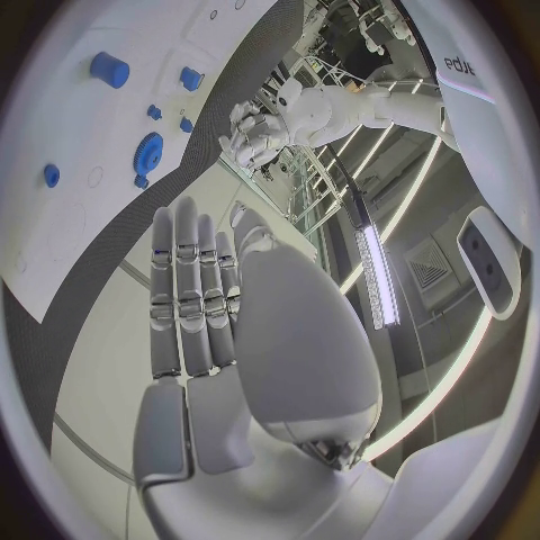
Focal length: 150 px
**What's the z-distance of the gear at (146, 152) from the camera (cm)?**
16.7 cm from the camera.

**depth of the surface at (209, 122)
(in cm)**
The camera is 33.4 cm from the surface at (209, 122).

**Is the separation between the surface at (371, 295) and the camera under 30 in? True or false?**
True.

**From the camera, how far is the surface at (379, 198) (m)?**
Estimated at 2.706 m.

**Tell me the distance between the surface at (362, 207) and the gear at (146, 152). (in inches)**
Just about 32.0 in.

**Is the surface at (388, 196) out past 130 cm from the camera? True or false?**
True.

